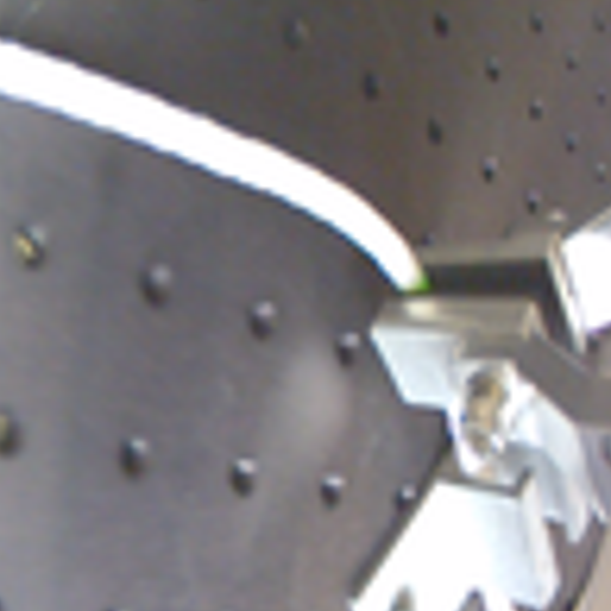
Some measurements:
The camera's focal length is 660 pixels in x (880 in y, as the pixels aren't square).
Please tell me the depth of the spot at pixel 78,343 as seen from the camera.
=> About 11.0 cm.
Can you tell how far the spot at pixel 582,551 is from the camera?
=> About 22.4 cm.
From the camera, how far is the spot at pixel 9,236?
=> About 10.3 cm.
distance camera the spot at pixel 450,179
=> About 17.6 cm.
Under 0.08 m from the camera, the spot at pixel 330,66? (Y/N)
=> N.
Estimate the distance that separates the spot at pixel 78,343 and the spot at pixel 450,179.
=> About 10.7 cm.
